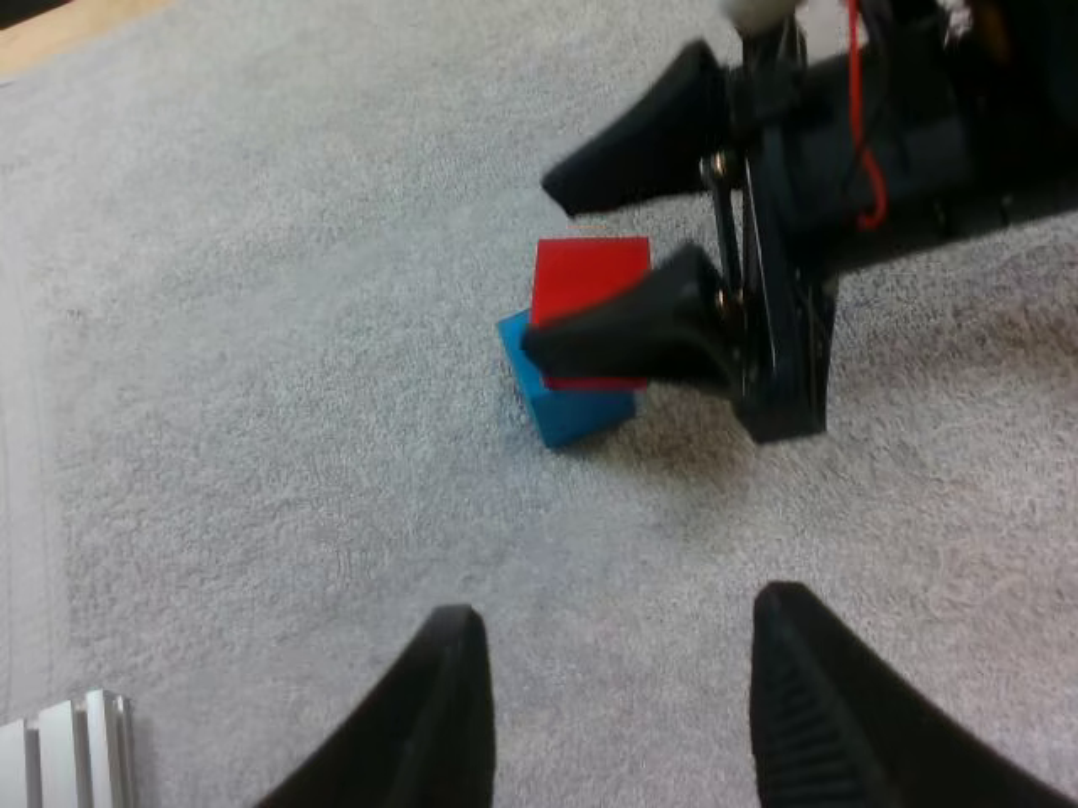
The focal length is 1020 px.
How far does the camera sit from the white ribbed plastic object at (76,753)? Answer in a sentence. The white ribbed plastic object at (76,753) sits about 14 in away.
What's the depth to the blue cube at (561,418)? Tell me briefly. Maybe 15 in.
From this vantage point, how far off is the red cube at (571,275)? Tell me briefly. Around 13 in.
